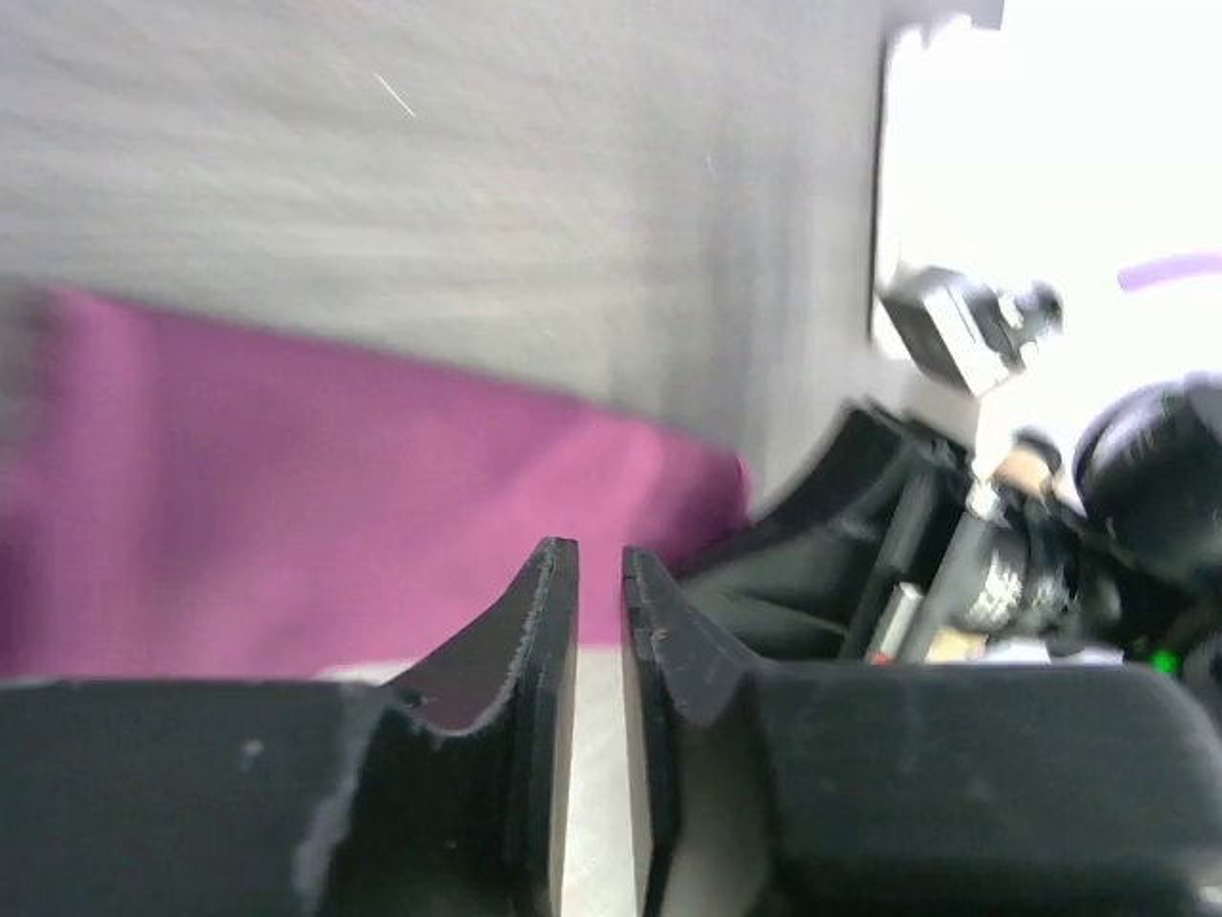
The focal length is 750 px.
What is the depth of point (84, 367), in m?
0.149
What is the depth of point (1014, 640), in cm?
29.0
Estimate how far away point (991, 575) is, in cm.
26.9
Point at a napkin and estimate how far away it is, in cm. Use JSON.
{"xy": [287, 516], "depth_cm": 17.1}
